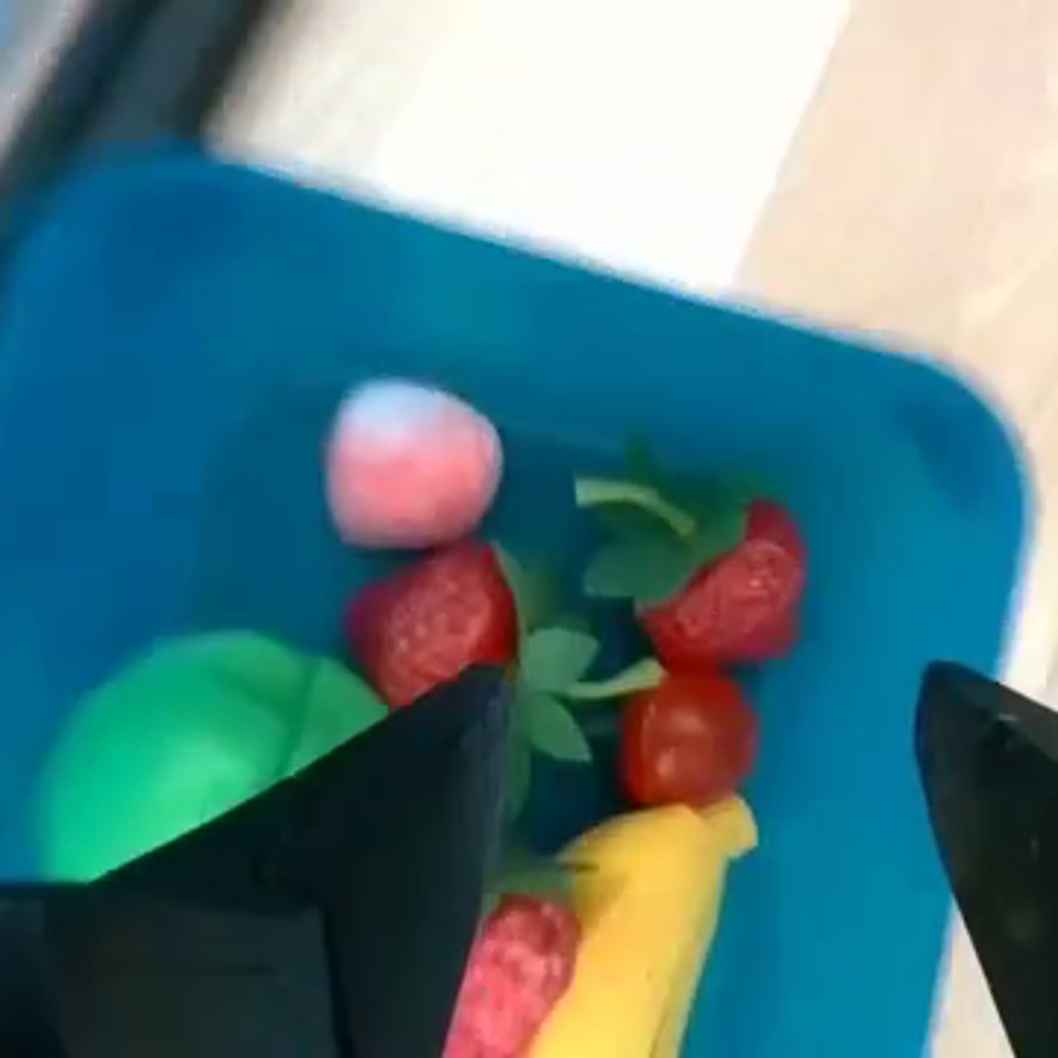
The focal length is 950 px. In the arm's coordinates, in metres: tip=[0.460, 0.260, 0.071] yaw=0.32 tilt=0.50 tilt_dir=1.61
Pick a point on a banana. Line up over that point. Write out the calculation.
Banana: at (639, 900)
Where the gripper would land: (655, 693)
Error right in the image ≈ -0.003 m
Error up in the image ≈ -0.029 m
Image right, in the arm's axes = (cos(yaw), sin(yaw)) = (cos(0.32), sin(0.32)) = (0.949, 0.315)
Image up, in the arm's axes = (-sin(yaw), cos(yaw)) = (-0.315, 0.949)
Move = error right * image right + error up * image up = -0.003 * (0.949, 0.315) + (-0.029) * (-0.315, 0.949) = (0.006, -0.028) m
Goal = tip + move = (0.460, 0.260) + (0.006, -0.028) = (0.466, 0.232) m
Length of the move = sqrt(0.006^2 + (-0.028)^2) = 0.029 m
Lined up already (within 0.02 m)? 0.029 >= 0.02, so no
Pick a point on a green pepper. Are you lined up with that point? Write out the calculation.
Green pepper: at (201, 747)
Where the gripper would land: (655, 693)
Error right in the image ≈ -0.063 m
Error up in the image ≈ -0.006 m
Image right, in the arm's axes = (cos(yaw), sin(yaw)) = (cos(0.32), sin(0.32)) = (0.949, 0.315)
Image up, in the arm's axes = (-sin(yaw), cos(yaw)) = (-0.315, 0.949)
Move = error right * image right + error up * image up = -0.063 * (0.949, 0.315) + (-0.006) * (-0.315, 0.949) = (-0.058, -0.026) m
Goal = tip + move = (0.460, 0.260) + (-0.058, -0.026) = (0.402, 0.234) m
Length of the move = sqrt((-0.058)^2 + (-0.026)^2) = 0.064 m
Lined up (within 0.02 m)? 0.064 >= 0.02, so no
